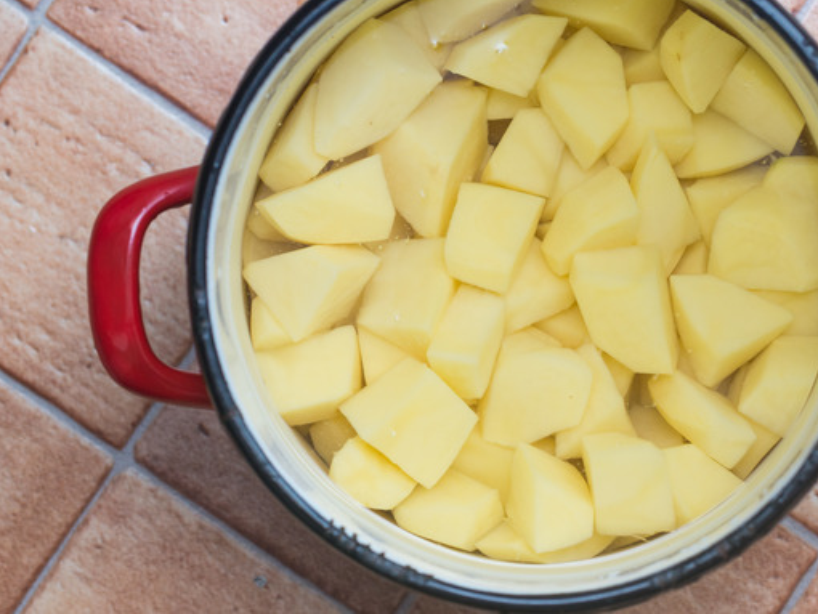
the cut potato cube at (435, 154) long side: 2 inches
